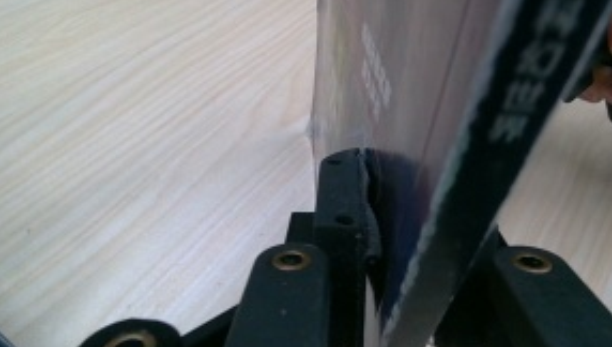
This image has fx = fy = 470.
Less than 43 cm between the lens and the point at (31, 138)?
Yes.
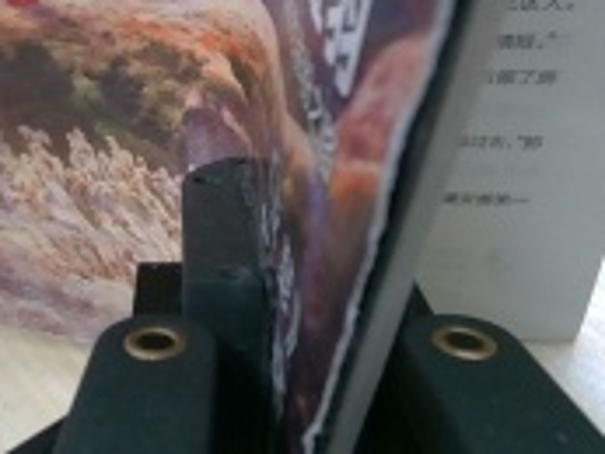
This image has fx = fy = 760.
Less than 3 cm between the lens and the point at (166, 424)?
No.
